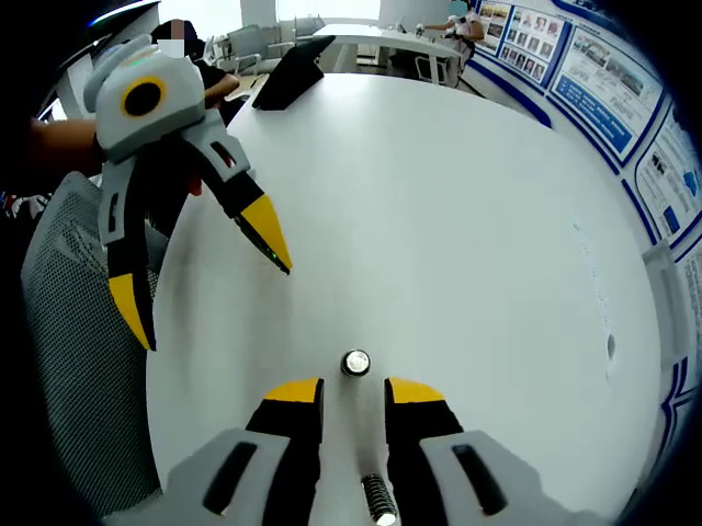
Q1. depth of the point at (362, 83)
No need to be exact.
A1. Approximately 39cm.

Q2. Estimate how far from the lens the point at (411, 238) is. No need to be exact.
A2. Approximately 21cm.

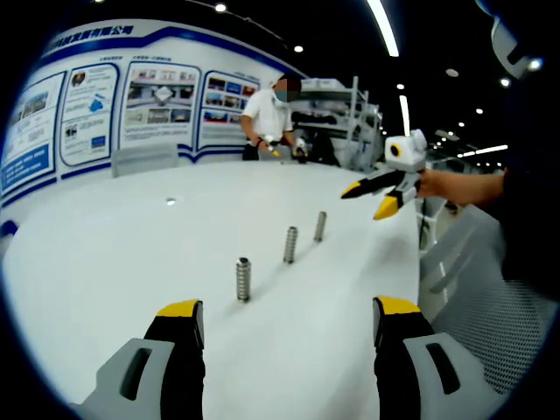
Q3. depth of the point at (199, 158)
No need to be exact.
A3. Approximately 208cm.

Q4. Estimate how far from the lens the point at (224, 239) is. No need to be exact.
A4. Approximately 31cm.

